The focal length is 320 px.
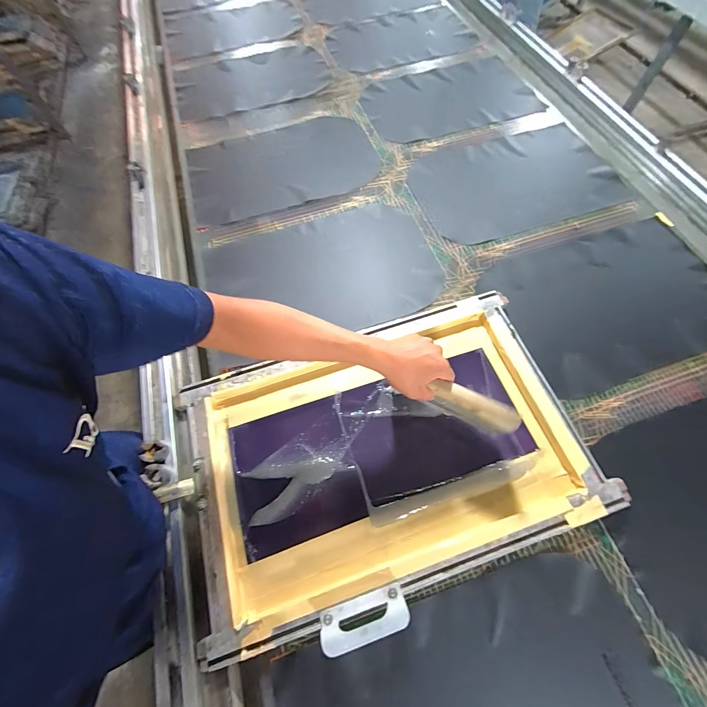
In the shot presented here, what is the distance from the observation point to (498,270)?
70.9cm

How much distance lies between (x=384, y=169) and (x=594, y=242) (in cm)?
55.2

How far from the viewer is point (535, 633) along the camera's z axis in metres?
0.46

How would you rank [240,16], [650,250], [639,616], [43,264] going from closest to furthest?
[43,264] < [639,616] < [650,250] < [240,16]

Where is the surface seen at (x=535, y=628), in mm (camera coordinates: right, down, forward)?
(266, 401, 462)

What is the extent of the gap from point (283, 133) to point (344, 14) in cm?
72.0

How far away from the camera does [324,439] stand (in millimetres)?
572

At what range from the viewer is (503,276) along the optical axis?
70.0 centimetres

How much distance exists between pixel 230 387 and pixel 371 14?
1.53m

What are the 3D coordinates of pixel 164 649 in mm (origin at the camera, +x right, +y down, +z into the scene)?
(-270, 422, 451)

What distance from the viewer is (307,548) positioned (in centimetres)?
50.8

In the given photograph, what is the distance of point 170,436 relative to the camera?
1.836ft

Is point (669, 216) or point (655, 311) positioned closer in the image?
point (655, 311)

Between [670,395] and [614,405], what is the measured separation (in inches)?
4.16

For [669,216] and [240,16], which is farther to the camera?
[240,16]

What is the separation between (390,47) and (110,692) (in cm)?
235.3

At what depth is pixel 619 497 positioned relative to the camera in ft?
1.64

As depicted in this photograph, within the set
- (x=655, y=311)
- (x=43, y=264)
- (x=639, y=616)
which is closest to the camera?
(x=43, y=264)

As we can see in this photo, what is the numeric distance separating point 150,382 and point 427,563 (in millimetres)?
578

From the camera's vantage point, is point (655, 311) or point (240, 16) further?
point (240, 16)

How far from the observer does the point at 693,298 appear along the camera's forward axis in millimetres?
670

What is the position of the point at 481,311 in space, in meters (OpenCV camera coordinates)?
(0.260, -0.085, 0.644)

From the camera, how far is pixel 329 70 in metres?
1.07
